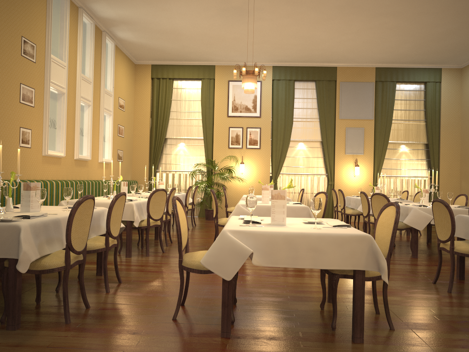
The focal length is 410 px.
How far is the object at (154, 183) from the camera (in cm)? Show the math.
Edge pixels: (153, 176), (153, 191)
Real span ≈ 32.2 cm
Span in the image = 191 − 176 = 15 px
Distance = focal length × real span ÷ span in the image = 410 × 32.2 ÷ 15 = 880.1 cm
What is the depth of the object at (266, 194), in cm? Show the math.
Edge pixels: (265, 184), (265, 203)
Real span ≈ 28.6 cm
Span in the image = 203 − 184 = 19 px
Distance = focal length × real span ÷ span in the image = 410 × 28.6 ÷ 19 = 617.2 cm
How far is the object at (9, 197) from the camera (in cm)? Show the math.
Edge pixels: (14, 172), (6, 211)
Real span ≈ 37.7 cm
Span in the image = √((14 − 6)² + (211 − 172)²) = 40 px
Distance = focal length × real span ÷ span in the image = 410 × 37.7 ÷ 40 = 386.4 cm
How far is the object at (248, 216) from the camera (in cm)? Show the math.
Edge pixels: (238, 218), (258, 216)
Real span ≈ 17.1 cm
Span in the image = √((258 − 238)² + (218 − 216)²) = 20 px
Distance = focal length × real span ÷ span in the image = 410 × 17.1 ÷ 20 = 350.6 cm
